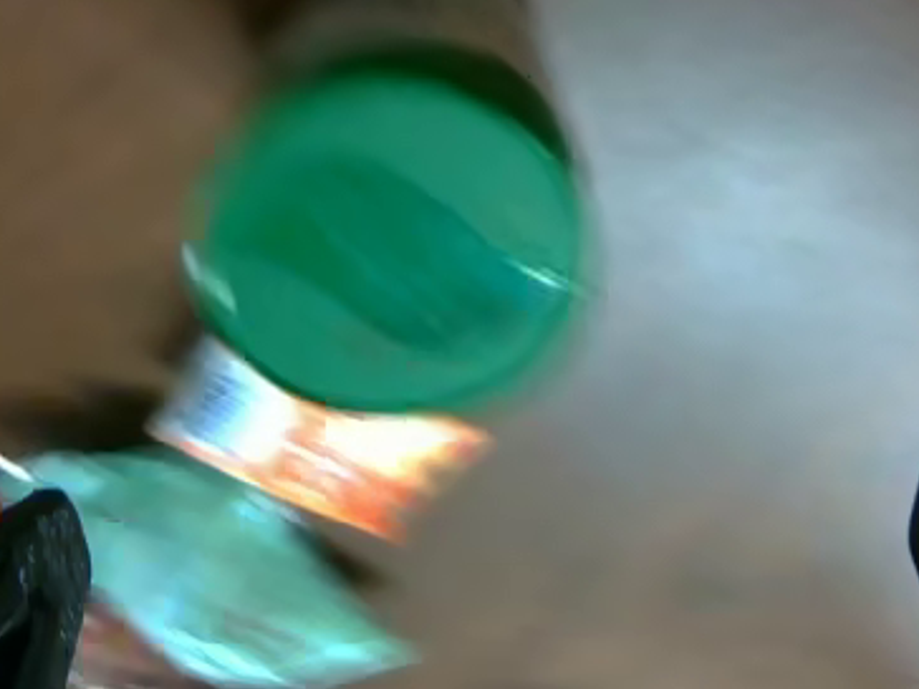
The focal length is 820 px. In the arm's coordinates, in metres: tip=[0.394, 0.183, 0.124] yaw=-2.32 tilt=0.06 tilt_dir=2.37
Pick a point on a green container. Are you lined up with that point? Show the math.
Green container: at (390, 241)
Spot straight below the gripper: (480, 346)
Offset right in the image ≈ -0.013 m
Offset up in the image ≈ 0.019 m
Image right, in the arm's axes = (cos(yaw), sin(yaw)) = (cos(-2.32), sin(-2.32)) = (-0.681, -0.732)
Image up, in the arm's axes = (-sin(yaw), cos(yaw)) = (0.732, -0.681)
Move = offset right × image right + offset up × image up = -0.013 × (-0.681, -0.732) + 0.019 × (0.732, -0.681) = (0.023, -0.003) m
Target = tip + move = (0.394, 0.183) + (0.023, -0.003) = (0.417, 0.180) m
Distance to move = √(0.023² + (-0.003)²) = 0.023 m
Lined up (within 0.02 m)? 0.023 ≥ 0.02, so no
